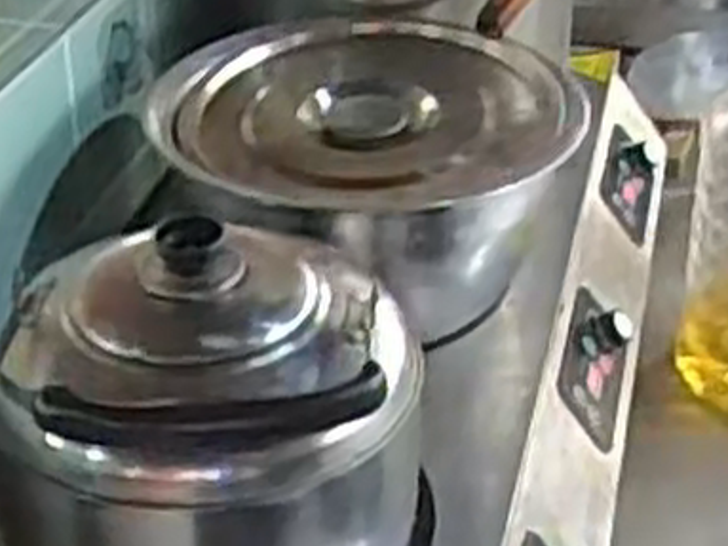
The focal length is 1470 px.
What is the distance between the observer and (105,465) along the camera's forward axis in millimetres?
697

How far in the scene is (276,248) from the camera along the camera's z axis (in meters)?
0.821

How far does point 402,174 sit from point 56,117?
244 mm

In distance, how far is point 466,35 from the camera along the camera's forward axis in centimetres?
103.2

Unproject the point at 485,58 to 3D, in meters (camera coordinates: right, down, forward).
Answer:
(0.083, -0.148, 1.018)

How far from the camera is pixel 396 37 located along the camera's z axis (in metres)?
1.055

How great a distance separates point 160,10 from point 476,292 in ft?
1.071

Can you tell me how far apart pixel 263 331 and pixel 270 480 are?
73 millimetres

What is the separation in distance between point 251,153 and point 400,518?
0.847 feet

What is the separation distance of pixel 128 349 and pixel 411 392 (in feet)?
0.492

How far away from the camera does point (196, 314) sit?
0.729 m

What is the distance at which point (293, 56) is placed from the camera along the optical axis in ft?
3.417

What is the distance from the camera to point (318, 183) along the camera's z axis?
2.964 feet

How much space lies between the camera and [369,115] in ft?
3.219

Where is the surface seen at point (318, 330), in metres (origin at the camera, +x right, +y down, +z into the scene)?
(-0.023, 0.028, 0.730)

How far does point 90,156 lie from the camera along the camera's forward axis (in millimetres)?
1051

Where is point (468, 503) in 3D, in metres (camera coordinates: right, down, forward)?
(0.058, 0.129, 0.847)
